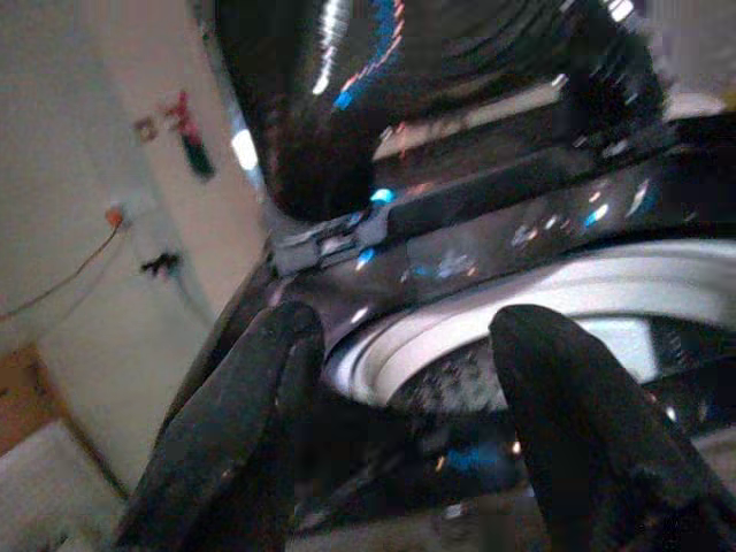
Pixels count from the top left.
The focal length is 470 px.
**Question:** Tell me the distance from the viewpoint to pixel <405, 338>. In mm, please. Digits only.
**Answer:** 590

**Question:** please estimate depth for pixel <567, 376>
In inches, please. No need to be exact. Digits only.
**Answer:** 3

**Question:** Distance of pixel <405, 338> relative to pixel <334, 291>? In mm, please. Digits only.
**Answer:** 120

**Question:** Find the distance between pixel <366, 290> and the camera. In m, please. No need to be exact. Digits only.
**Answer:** 0.55

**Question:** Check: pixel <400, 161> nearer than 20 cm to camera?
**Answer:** No

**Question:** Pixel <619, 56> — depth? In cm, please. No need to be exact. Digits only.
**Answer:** 49

